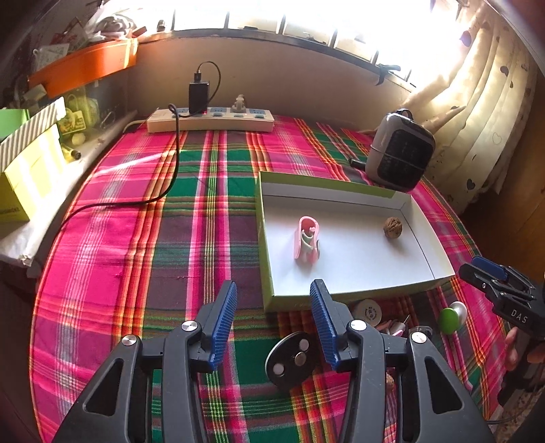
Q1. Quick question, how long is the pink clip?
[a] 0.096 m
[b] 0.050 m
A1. [b]

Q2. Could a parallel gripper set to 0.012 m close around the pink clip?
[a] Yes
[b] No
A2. [b]

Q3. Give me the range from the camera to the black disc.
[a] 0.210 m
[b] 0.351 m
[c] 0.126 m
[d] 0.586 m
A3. [c]

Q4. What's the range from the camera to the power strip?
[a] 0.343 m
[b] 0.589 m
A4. [a]

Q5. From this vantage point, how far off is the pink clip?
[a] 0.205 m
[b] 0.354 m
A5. [a]

